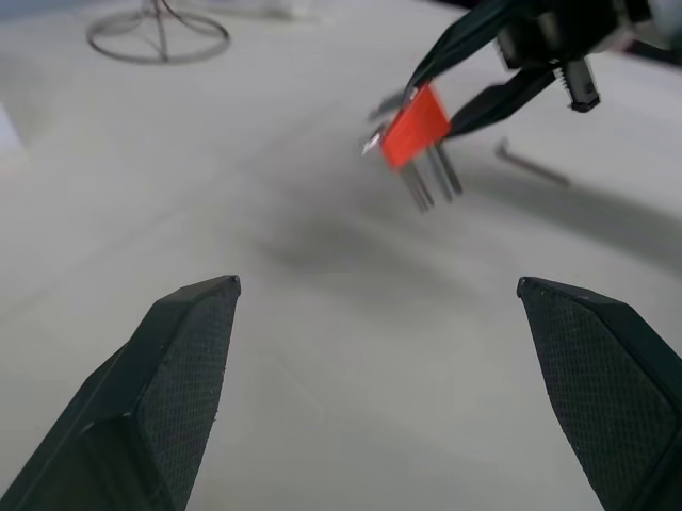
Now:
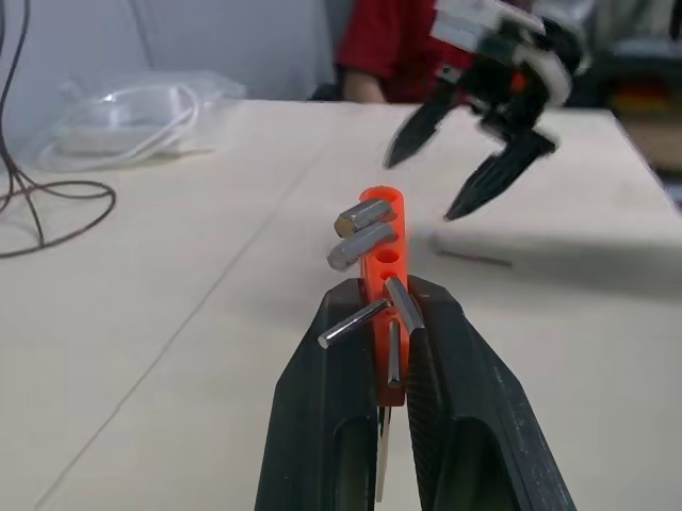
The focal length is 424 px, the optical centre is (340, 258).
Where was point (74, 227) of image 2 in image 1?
[190, 53]
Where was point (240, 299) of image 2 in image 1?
[319, 141]
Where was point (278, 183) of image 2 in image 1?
[375, 65]
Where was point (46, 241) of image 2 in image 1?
[168, 54]
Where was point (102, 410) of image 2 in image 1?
[196, 183]
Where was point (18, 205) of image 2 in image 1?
[149, 24]
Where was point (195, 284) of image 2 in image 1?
[284, 121]
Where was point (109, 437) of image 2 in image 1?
[198, 200]
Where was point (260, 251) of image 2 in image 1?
[345, 112]
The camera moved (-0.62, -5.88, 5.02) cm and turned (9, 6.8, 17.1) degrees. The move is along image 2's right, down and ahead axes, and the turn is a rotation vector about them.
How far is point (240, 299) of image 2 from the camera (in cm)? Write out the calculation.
Same point in image 1: (319, 141)
Lens distortion: small
Corrected for the turn = (319, 141) rotated by (-9, -6.8, -17.1) degrees = (246, 227)
Disparity in y = 227 - 299 = -72 px
Pixels from centre = 227 - 258 = -31 px
Depth = (focal length × move down - pixels from centre × move ahead) / disparity = (424 × (-5.88) - (-31) × 5.02) / (-72) = (-2493.12 - (-155.62)) / (-72) = -2337.5 / (-72) = 32.5 cm
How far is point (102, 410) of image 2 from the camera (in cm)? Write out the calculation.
Same point in image 1: (196, 183)
Lens distortion: small
Corrected for the turn = (196, 183) rotated by (-9, -6.8, -17.1) degrees = (133, 302)
Disparity in y = 302 - 410 = -108 px
Pixels from centre = 302 - 258 = 44 px
Depth = (focal length × move down - pixels from centre × move ahead) / disparity = (424 × (-5.88) - 44 × 5.02) / (-108) = (-2493.12 - 220.88) / (-108) = -2714 / (-108) = 25.1 cm
